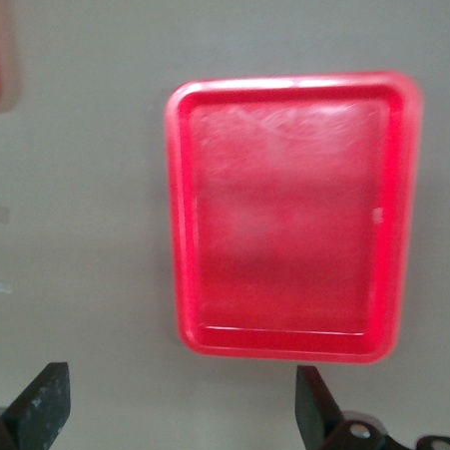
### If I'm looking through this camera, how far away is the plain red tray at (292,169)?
45.1 centimeters

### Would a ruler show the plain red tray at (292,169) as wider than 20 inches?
no

